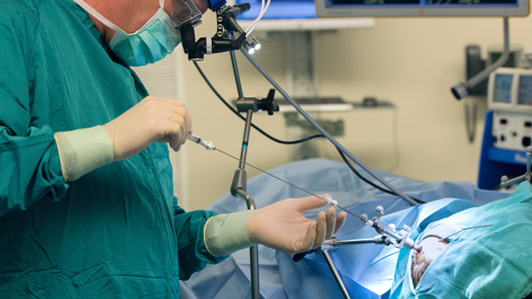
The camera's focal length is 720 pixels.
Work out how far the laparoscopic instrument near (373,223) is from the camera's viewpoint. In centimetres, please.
Maybe 129.9 centimetres.
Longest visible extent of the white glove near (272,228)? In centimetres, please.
24.4 centimetres or so.
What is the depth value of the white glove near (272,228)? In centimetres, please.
Looks like 121.2 centimetres.
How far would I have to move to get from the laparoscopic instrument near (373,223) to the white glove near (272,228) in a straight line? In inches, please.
That's roughly 7.9 inches.
